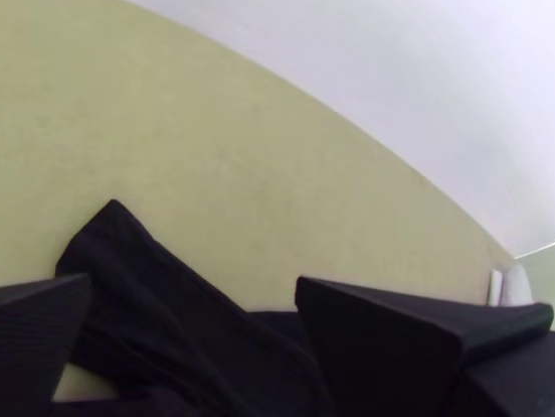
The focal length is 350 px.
- Estimate how far the spot at (x=290, y=0) lies from the spot at (x=40, y=368) in the physical scene. Tell me briefly.
- Somewhere around 465 mm.
- Estimate how far the spot at (x=136, y=41) lies from the spot at (x=202, y=118) in the physical scene. Tell me briefly.
- Somewhere around 98 mm.
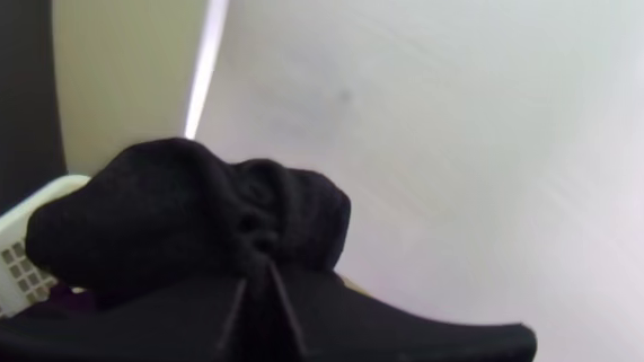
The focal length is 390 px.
- Estimate how far the spot at (x=571, y=51) lies from the spot at (x=261, y=32) in the physical scene. Tell me briefly.
- Somewhere around 442 mm.
- Estimate how far the spot at (x=423, y=167) lies from the spot at (x=148, y=51) in the physical scene. Tell me briefly.
- Somewhere around 568 mm.
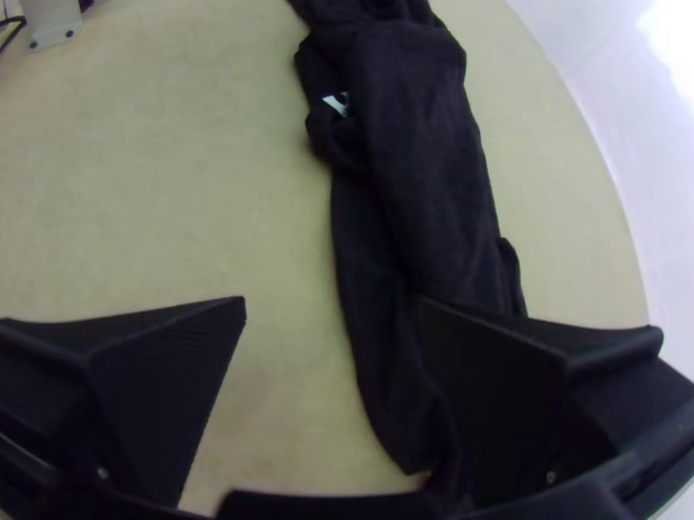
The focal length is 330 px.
- Estimate how far the spot at (x=272, y=289) lies from the spot at (x=370, y=134) in the physical scene. Tell me briefly.
- Somewhere around 105 mm.
- Estimate how far the spot at (x=150, y=264) lies from the spot at (x=122, y=124) in the physical scene. Tell me briefly.
- Somewhere around 97 mm.
